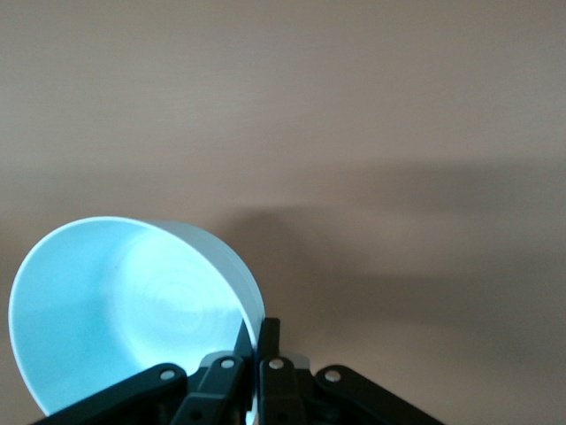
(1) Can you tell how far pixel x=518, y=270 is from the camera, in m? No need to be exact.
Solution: 0.21 m.
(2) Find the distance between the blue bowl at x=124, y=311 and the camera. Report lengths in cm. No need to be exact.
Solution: 19 cm.
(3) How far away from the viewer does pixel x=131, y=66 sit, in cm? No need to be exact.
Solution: 23 cm.
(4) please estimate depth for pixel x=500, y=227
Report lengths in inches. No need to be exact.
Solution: 8 in.
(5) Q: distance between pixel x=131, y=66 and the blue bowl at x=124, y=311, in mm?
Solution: 160 mm.
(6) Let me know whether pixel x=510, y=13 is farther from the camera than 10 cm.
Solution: Yes.
